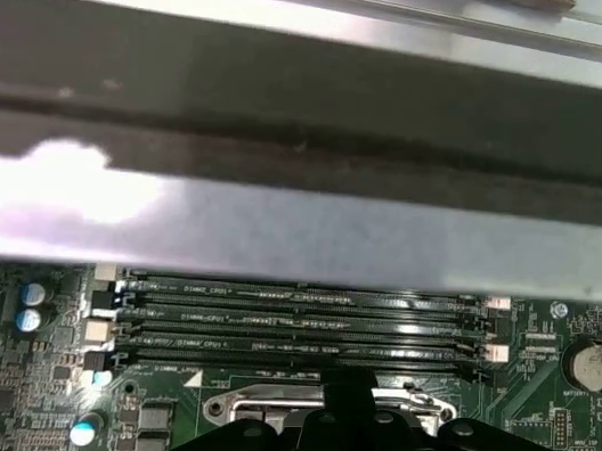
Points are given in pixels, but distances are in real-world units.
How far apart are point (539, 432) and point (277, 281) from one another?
13.5 centimetres

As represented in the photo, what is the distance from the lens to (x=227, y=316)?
7.06 inches

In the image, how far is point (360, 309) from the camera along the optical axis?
0.610 feet

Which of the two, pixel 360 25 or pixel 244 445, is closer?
pixel 244 445

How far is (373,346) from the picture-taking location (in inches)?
7.33

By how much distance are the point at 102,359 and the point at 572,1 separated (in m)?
0.28

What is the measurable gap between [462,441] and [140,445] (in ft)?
0.39

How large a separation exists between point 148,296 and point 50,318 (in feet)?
0.12

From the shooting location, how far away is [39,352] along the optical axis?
17.0cm

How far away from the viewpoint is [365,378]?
13.7cm

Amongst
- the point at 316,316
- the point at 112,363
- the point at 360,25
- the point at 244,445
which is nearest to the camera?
the point at 244,445

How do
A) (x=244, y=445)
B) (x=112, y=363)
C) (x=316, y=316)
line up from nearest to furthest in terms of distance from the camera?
1. (x=244, y=445)
2. (x=112, y=363)
3. (x=316, y=316)

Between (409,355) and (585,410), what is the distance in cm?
8.9

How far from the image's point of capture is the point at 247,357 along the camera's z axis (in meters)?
0.18

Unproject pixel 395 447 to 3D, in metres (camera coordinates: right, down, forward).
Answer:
(0.021, 0.049, 0.100)

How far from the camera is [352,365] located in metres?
0.18

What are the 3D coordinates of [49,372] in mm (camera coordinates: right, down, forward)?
(-93, 55, 170)

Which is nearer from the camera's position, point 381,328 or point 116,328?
point 116,328

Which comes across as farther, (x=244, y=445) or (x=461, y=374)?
(x=461, y=374)

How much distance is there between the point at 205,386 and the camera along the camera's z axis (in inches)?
6.98

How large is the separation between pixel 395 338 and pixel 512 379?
0.192 ft

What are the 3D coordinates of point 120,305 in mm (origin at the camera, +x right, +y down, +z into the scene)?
(-64, 29, 164)

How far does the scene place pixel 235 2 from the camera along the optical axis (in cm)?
21.5
